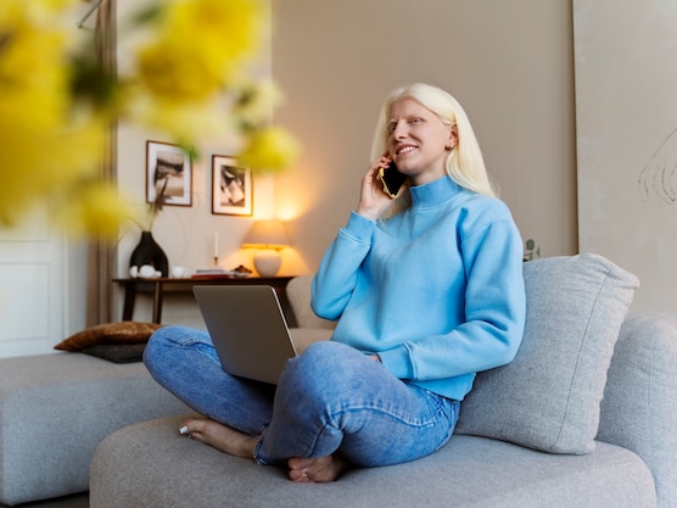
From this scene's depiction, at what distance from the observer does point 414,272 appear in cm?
148

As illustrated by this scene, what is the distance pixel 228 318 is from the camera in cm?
144

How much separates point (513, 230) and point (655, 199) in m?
1.48

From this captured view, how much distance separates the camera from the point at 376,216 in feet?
5.79

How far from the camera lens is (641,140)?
2668 mm

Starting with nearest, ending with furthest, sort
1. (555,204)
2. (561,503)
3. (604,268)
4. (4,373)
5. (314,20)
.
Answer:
(561,503) < (604,268) < (4,373) < (555,204) < (314,20)

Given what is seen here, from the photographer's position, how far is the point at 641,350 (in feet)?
4.59

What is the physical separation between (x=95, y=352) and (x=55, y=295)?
2454 mm

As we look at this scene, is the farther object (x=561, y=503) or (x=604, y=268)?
(x=604, y=268)

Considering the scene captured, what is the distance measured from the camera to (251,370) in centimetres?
146

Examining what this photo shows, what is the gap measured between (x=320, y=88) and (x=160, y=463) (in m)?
3.66

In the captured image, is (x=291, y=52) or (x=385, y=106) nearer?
(x=385, y=106)

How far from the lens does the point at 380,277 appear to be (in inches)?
63.2

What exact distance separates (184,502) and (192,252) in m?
3.69

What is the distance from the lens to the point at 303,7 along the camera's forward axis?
15.8ft

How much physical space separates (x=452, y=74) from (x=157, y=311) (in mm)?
2303

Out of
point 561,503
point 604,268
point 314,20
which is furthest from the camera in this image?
point 314,20

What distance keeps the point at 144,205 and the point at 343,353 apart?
3.06 feet

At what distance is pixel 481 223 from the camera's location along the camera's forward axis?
1.46 metres

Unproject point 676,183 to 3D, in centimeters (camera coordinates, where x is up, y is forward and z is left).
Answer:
(28, 254, -132)

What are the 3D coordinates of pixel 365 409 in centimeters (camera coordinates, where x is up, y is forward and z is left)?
(-27, 110, -5)

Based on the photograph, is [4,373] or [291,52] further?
[291,52]

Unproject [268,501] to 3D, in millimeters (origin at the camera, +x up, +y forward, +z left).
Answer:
(-421, 1100, 119)
